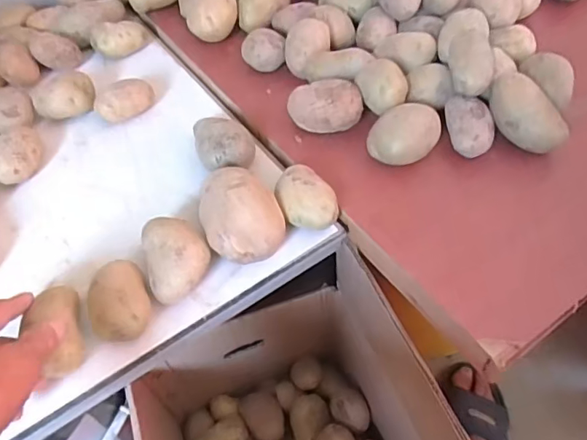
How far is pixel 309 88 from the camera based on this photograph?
1.811ft

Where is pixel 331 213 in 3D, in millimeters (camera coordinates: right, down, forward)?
(35, -7, 490)

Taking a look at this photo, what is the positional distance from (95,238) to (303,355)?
1.165 ft

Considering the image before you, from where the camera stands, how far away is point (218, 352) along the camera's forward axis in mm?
685

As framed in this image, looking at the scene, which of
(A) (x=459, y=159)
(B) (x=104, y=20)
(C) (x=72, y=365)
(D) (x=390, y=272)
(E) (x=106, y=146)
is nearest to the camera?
(C) (x=72, y=365)

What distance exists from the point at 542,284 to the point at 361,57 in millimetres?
302

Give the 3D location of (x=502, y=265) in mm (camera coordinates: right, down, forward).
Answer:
(198, 43, 491)

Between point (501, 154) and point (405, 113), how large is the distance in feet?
0.40

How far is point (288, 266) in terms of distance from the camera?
494 mm

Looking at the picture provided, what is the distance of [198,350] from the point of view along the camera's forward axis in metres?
0.66

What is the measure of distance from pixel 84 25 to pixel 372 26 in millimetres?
378

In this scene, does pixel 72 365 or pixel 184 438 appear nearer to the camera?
pixel 72 365

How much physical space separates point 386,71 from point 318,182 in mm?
140

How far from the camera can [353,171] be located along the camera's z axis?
21.33 inches

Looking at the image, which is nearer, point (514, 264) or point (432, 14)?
point (514, 264)

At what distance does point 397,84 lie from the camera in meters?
0.54

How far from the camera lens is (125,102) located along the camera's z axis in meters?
0.60

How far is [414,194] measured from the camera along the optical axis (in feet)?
1.74

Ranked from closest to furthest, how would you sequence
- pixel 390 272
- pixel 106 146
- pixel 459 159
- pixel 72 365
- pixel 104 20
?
pixel 72 365 < pixel 390 272 < pixel 459 159 < pixel 106 146 < pixel 104 20

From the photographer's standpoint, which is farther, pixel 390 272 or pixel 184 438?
pixel 184 438

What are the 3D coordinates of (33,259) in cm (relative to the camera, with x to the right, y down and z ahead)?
(-25.6, 3.9, 51.1)

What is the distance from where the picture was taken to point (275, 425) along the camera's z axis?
72.0 cm

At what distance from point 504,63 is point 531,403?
1.822ft
